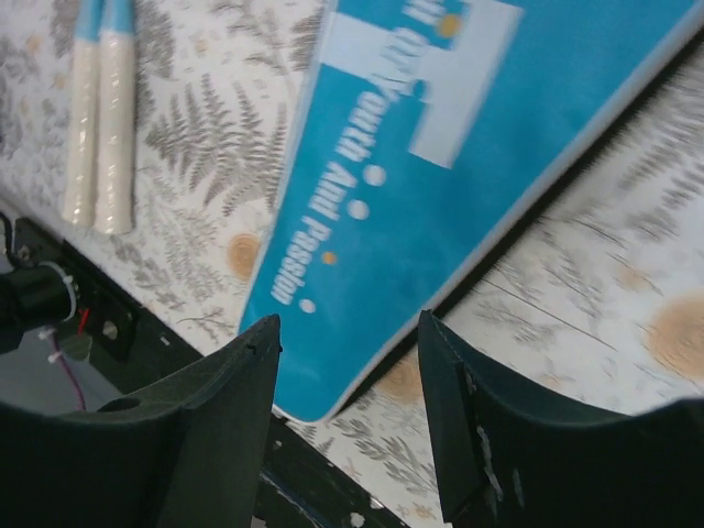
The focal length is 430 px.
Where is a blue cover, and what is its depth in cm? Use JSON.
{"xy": [451, 107], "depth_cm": 22.8}
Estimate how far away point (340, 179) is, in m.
0.266
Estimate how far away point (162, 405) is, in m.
0.072
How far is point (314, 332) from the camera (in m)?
0.302
